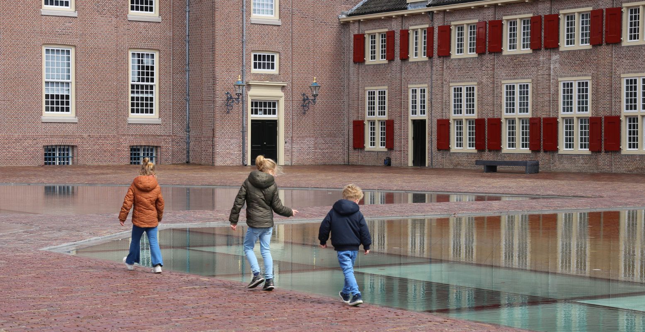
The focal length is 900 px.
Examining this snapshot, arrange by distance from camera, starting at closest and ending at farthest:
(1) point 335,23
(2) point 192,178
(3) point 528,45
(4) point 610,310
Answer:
(4) point 610,310
(2) point 192,178
(3) point 528,45
(1) point 335,23

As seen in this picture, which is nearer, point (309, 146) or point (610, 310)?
point (610, 310)

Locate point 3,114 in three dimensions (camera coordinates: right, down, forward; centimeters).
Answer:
(-1292, -208, 3631)

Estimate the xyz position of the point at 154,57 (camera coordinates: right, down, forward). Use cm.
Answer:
(-748, -483, 3975)

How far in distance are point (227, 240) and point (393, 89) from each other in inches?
1087

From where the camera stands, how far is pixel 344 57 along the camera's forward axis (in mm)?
42062

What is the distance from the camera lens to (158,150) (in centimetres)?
3984

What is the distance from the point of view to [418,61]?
3900cm

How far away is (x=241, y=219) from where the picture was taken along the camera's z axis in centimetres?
1666

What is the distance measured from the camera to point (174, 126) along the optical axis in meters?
40.1

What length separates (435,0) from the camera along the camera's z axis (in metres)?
38.3

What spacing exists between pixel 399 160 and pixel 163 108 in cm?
1074

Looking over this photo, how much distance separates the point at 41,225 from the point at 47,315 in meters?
7.85

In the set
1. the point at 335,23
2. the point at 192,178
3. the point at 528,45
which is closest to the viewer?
the point at 192,178

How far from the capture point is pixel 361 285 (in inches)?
362

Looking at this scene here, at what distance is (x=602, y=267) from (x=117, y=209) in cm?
1096

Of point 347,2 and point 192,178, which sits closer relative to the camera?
point 192,178

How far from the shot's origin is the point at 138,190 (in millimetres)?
10164

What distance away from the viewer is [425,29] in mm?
38656

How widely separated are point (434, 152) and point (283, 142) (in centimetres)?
688

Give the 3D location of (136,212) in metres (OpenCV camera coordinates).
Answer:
(-2.11, 0.52, 10.16)

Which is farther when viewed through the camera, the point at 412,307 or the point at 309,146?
the point at 309,146

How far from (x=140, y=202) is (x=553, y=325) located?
4.99 metres
